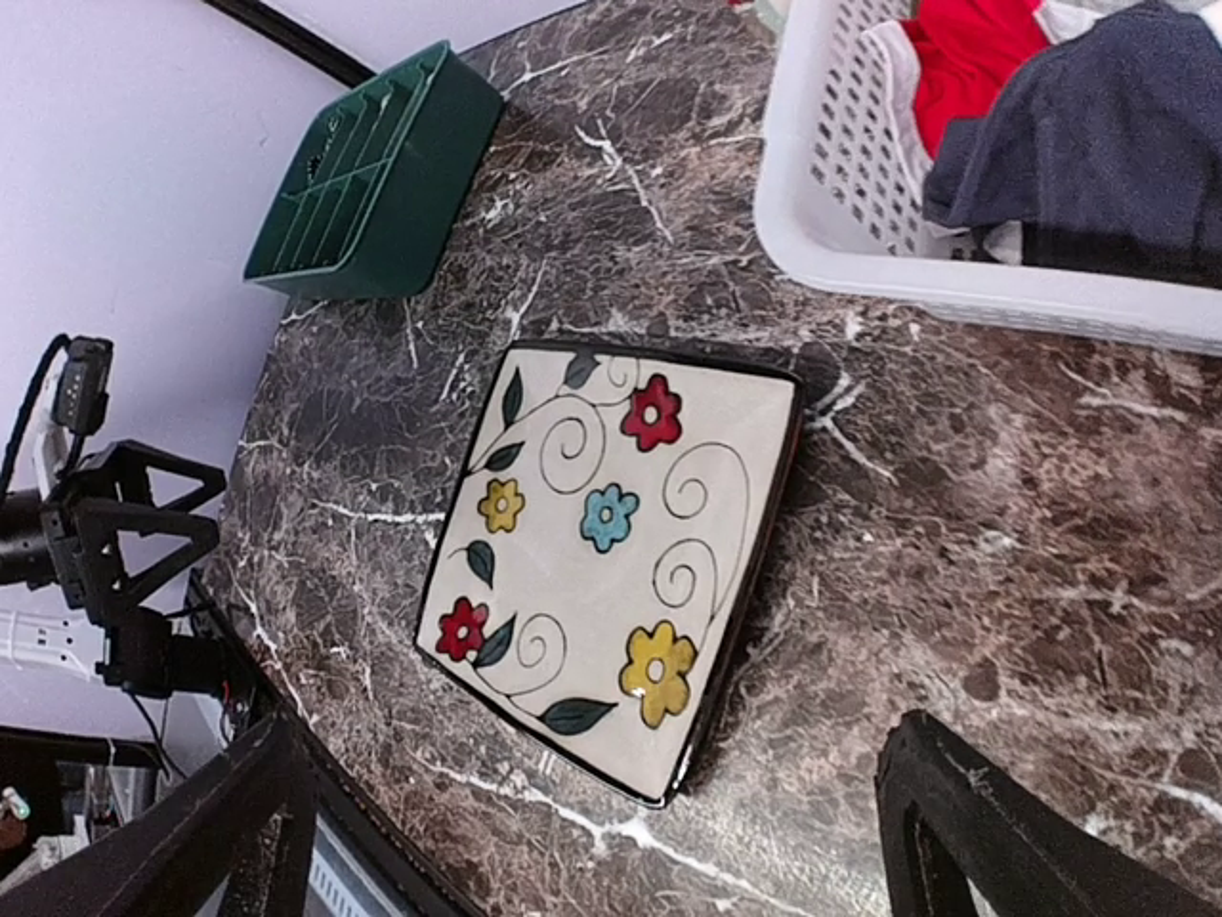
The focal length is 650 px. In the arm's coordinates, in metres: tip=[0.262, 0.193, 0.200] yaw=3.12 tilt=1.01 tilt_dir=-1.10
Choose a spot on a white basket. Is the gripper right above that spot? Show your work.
White basket: at (837, 214)
Spot straight below the gripper: (879, 729)
Error right in the image ≈ 0.035 m (as if seen from straight overhead; perspective puts the point's pixel left of the landing spot)
Error up in the image ≈ 0.180 m
Image right, in the arm's axes = (cos(yaw), sin(yaw)) = (cos(3.12), sin(3.12)) = (-1.000, 0.022)
Image up, in the arm's axes = (-sin(yaw), cos(yaw)) = (-0.022, -1.000)
Move = error right × image right + error up × image up = 0.035 × (-1.000, 0.022) + 0.180 × (-0.022, -1.000) = (-0.039, -0.179) m
Target = tip + move = (0.262, 0.193) + (-0.039, -0.179) = (0.223, 0.014) m
Distance to move = √((-0.039)² + (-0.179)²) = 0.183 m
Lined up (within 0.02 m)? 0.183 ≥ 0.02, so no
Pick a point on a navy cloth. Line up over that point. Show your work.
Navy cloth: at (1096, 151)
Spot straight below the gripper: (879, 729)
Error right in the image ≈ 0.141 m
Error up in the image ≈ 0.180 m
Image right, in the arm's axes = (cos(yaw), sin(yaw)) = (cos(3.12), sin(3.12)) = (-1.000, 0.022)
Image up, in the arm's axes = (-sin(yaw), cos(yaw)) = (-0.022, -1.000)
Move = error right × image right + error up × image up = 0.141 × (-1.000, 0.022) + 0.180 × (-0.022, -1.000) = (-0.145, -0.177) m
Target = tip + move = (0.262, 0.193) + (-0.145, -0.177) = (0.117, 0.016) m
Distance to move = √((-0.145)² + (-0.177)²) = 0.229 m
Lined up before the move (within 0.02 m)? 0.229 ≥ 0.02, so no
